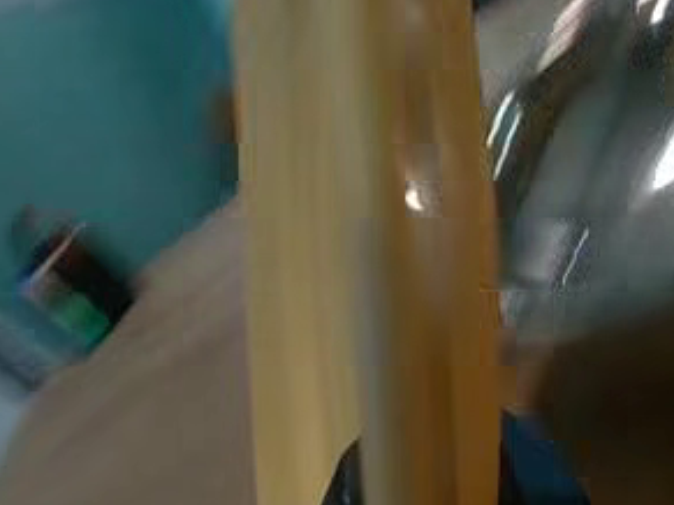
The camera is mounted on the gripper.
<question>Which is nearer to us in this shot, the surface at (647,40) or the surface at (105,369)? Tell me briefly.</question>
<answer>The surface at (647,40), it seems.</answer>
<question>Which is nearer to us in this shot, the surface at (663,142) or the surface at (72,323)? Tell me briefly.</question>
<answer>The surface at (663,142), it seems.</answer>
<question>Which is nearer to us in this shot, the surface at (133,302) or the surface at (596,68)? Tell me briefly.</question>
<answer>The surface at (596,68), it seems.</answer>
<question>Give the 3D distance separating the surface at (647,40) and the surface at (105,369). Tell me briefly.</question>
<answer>Roughly 54.7 cm.</answer>
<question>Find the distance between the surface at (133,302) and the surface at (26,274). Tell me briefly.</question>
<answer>Somewhere around 9.1 cm.</answer>
